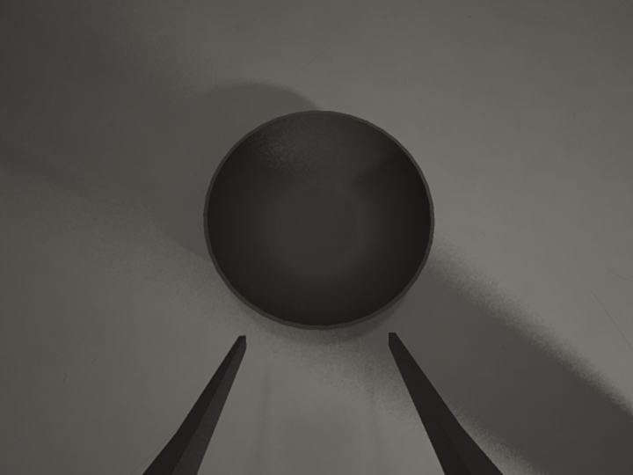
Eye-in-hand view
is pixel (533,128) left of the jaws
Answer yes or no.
no
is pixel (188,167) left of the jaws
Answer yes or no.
yes
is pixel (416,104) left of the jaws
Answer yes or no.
no
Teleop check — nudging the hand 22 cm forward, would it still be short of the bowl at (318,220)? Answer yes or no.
no
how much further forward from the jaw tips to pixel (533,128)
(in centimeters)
17.1 cm
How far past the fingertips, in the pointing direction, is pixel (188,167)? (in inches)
5.9 in
